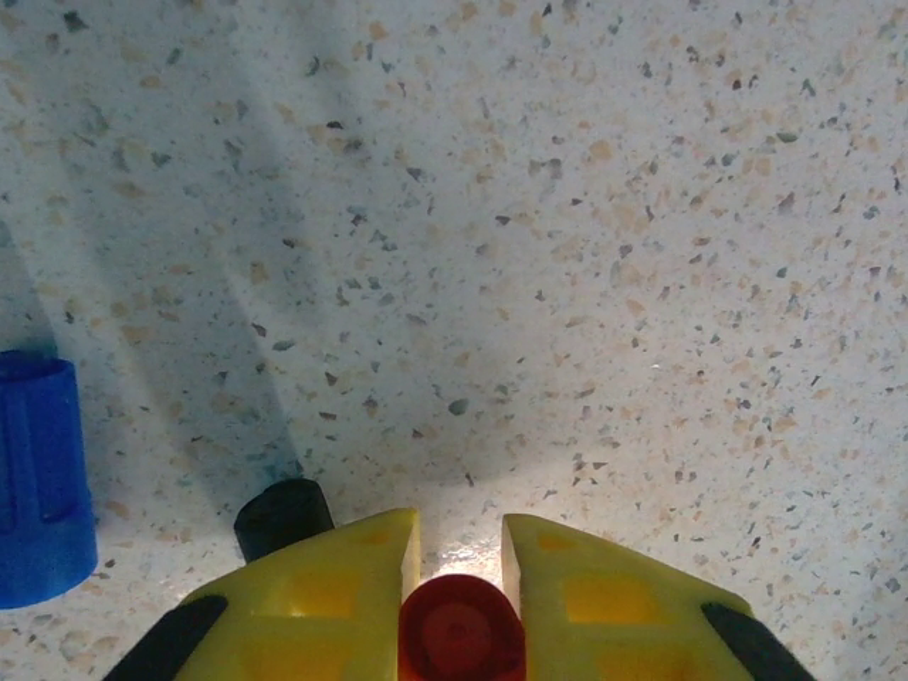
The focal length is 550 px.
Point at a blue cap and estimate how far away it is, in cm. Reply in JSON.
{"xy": [48, 552], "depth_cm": 7.8}
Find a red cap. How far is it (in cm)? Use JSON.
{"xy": [461, 632], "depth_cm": 7.2}
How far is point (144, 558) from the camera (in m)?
0.09
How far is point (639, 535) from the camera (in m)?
0.11
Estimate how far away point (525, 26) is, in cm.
8.5
